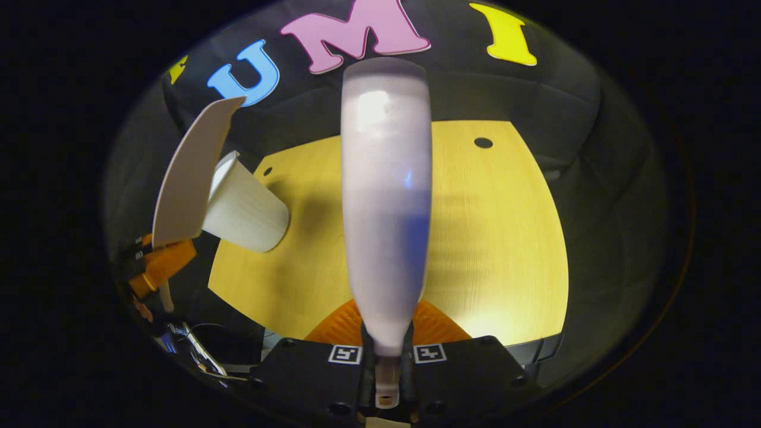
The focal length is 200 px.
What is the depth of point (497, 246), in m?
0.286
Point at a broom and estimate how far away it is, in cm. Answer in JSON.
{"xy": [385, 207], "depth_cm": 7.7}
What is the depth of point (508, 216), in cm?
30.0
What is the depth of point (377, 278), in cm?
8.4
